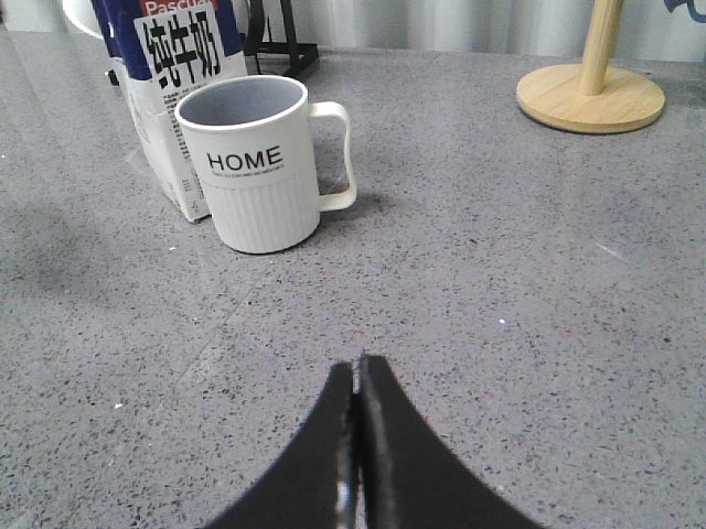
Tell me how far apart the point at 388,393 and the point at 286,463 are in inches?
1.00

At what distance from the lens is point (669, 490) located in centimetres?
21.7

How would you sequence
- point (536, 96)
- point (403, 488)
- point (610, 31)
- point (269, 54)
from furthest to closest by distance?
point (269, 54) → point (536, 96) → point (610, 31) → point (403, 488)

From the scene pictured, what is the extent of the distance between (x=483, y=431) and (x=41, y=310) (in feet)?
0.90

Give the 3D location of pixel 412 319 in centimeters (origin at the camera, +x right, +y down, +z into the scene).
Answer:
(3.1, 3.7, 30.4)

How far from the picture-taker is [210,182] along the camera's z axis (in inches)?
12.74

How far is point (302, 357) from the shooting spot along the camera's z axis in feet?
0.95

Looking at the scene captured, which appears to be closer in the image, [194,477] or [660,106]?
[194,477]

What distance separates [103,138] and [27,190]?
0.331 feet

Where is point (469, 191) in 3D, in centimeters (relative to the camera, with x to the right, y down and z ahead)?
(8.3, -4.6, 40.3)

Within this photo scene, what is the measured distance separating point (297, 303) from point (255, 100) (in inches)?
5.53

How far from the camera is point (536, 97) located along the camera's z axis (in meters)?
0.48

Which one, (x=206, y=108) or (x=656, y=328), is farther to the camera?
(x=206, y=108)

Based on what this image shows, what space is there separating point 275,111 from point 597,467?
0.28 metres

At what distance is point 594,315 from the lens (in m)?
0.29

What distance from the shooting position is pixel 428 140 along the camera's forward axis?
47.3cm

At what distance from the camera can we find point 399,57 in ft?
2.13

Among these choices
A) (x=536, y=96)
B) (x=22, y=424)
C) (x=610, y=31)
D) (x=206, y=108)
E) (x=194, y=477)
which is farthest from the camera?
(x=536, y=96)

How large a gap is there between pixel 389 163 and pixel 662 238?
206 mm

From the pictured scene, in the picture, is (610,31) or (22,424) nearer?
(22,424)

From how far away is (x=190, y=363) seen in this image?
293mm

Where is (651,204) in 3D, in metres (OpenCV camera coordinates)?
(0.199, -0.033, 0.369)

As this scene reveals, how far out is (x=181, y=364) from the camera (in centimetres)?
29.3
